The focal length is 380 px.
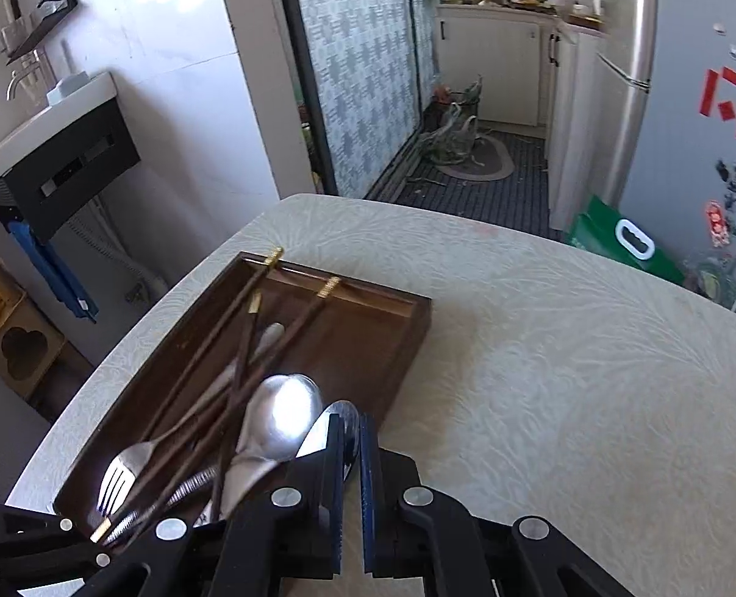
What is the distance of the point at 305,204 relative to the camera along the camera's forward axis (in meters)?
0.426

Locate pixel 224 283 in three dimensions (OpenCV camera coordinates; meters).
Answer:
(-0.124, -0.014, 0.309)

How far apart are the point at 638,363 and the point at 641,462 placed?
8.3 centimetres

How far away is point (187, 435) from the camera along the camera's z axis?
21.4 centimetres

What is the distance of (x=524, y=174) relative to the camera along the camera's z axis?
1541mm

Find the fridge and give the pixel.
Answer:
(718, 67)

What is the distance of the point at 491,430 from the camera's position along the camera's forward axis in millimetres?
220

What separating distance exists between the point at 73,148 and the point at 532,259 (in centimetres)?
89.9

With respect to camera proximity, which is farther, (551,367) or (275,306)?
(275,306)

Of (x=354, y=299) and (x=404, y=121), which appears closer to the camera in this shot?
(x=354, y=299)

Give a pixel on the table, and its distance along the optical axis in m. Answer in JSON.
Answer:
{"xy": [596, 402], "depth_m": 0.221}

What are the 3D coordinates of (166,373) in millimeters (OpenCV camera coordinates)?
(-159, 57, 260)

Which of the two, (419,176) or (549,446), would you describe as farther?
(419,176)

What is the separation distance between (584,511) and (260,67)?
740mm

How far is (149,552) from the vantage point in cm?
5.1

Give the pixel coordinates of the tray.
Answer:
(388, 335)

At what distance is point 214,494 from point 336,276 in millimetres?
181

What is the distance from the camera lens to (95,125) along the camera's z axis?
24.52 inches

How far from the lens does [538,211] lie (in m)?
1.341

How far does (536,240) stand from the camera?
13.52 inches
